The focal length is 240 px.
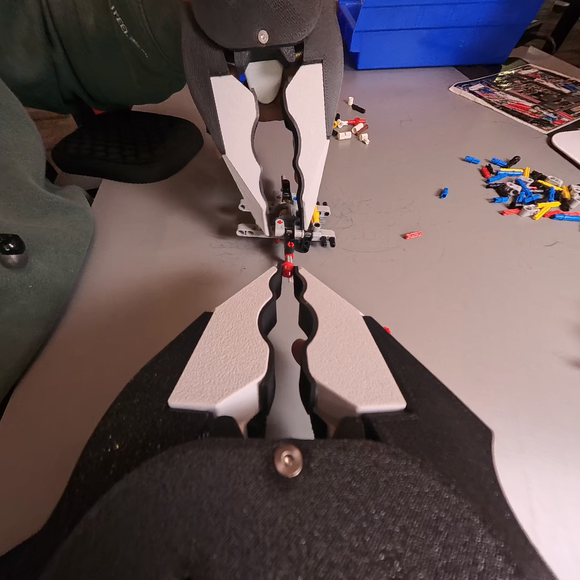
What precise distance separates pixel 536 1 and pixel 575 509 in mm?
640

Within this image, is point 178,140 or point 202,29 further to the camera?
point 178,140

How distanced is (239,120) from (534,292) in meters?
0.255

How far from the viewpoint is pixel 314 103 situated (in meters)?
0.157

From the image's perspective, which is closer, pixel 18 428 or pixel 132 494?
pixel 132 494

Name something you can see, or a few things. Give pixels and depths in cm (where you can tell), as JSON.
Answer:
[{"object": "booklet", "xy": [527, 94], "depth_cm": 37.6}, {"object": "blue bin", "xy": [439, 31], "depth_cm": 39.6}, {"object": "small red bush", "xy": [287, 269]}, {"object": "assembly", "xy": [284, 216], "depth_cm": 20.5}]

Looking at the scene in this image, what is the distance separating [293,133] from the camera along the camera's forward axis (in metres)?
0.174

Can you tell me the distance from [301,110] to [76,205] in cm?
21.1

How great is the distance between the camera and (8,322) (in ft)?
0.525

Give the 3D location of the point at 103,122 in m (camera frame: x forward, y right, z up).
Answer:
(0.328, -0.252, 0.226)

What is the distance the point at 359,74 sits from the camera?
43.5cm

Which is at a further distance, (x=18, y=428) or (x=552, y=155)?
(x=552, y=155)

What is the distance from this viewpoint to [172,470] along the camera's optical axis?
4.8 centimetres

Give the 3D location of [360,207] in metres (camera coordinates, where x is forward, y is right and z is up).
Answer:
(0.252, 0.073, 0.086)

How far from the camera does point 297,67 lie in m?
0.157

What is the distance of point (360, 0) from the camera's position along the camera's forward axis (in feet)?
1.633

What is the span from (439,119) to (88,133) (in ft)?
1.552

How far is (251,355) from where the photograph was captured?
0.255ft
